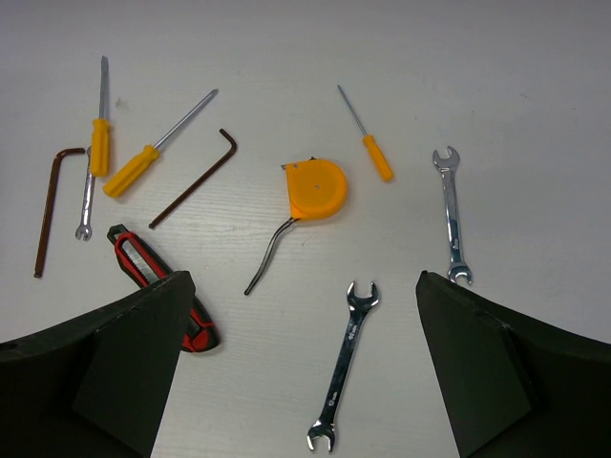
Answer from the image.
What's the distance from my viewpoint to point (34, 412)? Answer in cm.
6.5
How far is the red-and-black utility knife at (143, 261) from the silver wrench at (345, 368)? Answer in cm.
21.1
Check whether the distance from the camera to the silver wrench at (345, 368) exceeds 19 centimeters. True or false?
true
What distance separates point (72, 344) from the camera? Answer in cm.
7.6
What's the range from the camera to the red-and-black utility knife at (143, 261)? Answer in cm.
35.8
